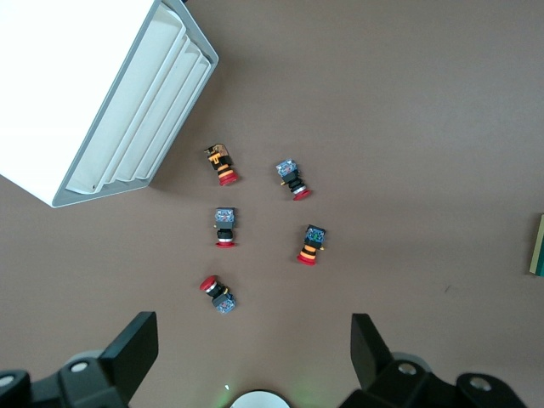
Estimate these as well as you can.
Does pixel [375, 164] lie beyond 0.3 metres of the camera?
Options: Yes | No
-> Yes
